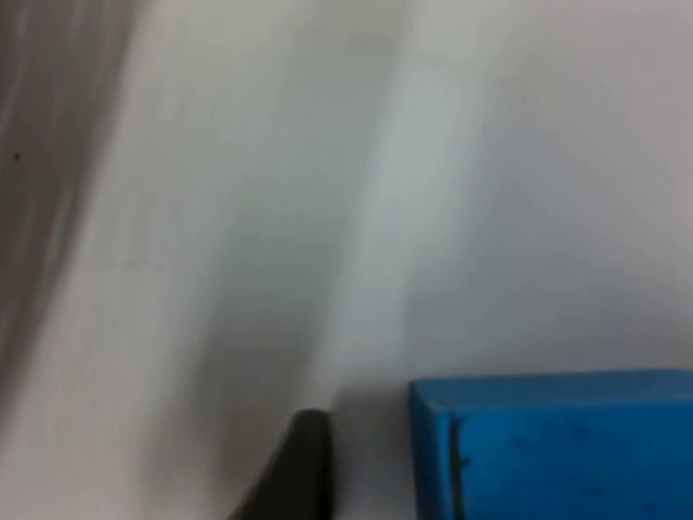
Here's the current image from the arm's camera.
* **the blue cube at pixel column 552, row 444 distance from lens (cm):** 8
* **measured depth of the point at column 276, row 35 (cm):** 13
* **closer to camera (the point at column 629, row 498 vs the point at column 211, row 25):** point at column 629, row 498
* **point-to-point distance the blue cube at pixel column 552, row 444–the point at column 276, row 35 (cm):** 9
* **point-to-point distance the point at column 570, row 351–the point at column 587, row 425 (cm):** 5
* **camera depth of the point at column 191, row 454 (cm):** 13
